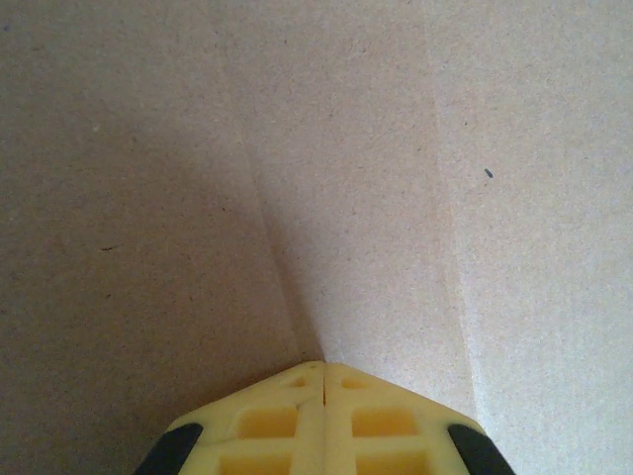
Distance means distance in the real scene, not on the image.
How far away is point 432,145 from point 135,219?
0.240ft

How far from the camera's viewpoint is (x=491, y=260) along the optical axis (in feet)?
0.389

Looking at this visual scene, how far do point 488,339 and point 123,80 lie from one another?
12.1 cm

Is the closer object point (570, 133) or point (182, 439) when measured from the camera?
point (182, 439)

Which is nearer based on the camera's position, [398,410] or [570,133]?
[398,410]

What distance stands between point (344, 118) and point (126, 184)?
0.048 m

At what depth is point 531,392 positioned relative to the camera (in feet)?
0.458

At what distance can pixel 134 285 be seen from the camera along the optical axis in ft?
0.240

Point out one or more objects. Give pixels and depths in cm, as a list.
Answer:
- cardboard (346, 178): 9.1 cm

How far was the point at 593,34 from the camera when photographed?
0.125 meters

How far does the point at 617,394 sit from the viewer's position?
0.558 feet

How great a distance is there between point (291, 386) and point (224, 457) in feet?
0.075

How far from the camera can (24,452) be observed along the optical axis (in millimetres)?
69

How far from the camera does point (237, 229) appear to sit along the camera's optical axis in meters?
0.081

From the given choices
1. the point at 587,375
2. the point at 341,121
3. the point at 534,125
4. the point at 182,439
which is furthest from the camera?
the point at 587,375

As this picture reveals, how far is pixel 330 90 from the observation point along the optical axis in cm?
8.6

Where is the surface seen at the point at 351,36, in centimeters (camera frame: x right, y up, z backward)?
(0.8, 4.5, -8.6)

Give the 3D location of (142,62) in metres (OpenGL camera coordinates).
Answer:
(-0.030, 0.031, -0.068)
